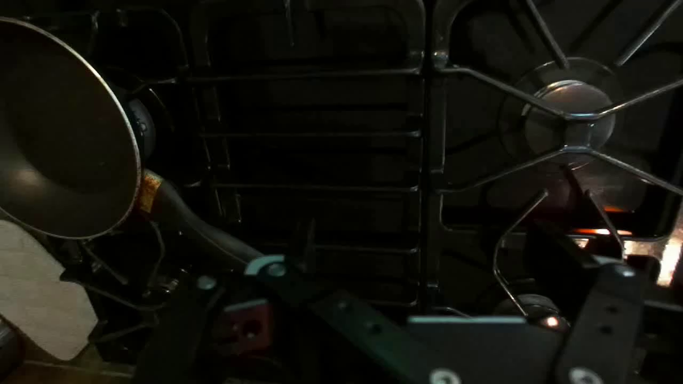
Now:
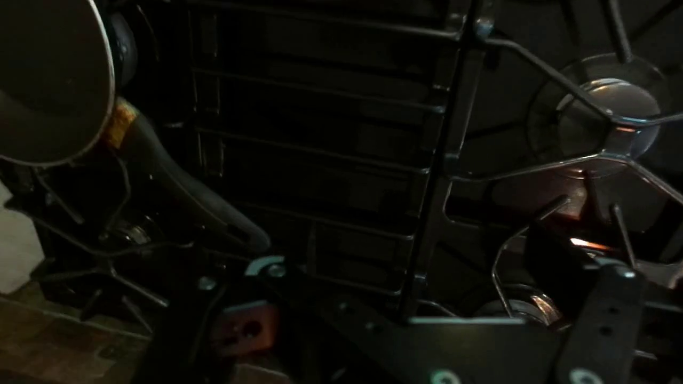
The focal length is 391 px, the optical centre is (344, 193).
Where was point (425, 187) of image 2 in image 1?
[419, 203]
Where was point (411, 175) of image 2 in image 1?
[405, 194]
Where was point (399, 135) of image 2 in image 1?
[389, 160]
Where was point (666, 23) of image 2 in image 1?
[602, 25]
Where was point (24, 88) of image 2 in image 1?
[67, 175]
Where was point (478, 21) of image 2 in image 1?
[435, 54]
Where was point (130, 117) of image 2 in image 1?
[156, 184]
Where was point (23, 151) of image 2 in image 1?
[72, 228]
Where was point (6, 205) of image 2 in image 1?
[60, 277]
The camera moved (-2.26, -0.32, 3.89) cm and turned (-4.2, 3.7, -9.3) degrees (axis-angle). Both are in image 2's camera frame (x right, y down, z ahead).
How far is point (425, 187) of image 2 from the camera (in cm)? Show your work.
Match in image 1: (419, 203)
Lens distortion: small
With the camera's turn undone = (419, 203) rotated by (4.2, -3.7, 9.3) degrees = (393, 184)
Disparity in x = 393 - 425 = -32 px
Pixels from centre = 393 - 344 = 49 px
Depth = (focal length · move right - pixels from centre · move ahead) / disparity = (391 · (-2.26) - 49 · 3.89) / (-32) = (-883.66 - 190.61) / (-32) = -1074.27 / (-32) = 33.6 cm
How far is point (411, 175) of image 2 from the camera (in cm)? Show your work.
Match in image 1: (405, 194)
Lens distortion: small
With the camera's turn undone = (405, 194) rotated by (4.2, -3.7, 9.3) degrees = (381, 173)
Disparity in x = 381 - 411 = -30 px
Pixels from centre = 381 - 344 = 37 px
Depth = (focal length · move right - pixels from centre · move ahead) / disparity = (391 · (-2.26) - 37 · 3.89) / (-30) = (-883.66 - 143.93) / (-30) = -1027.59 / (-30) = 34.3 cm
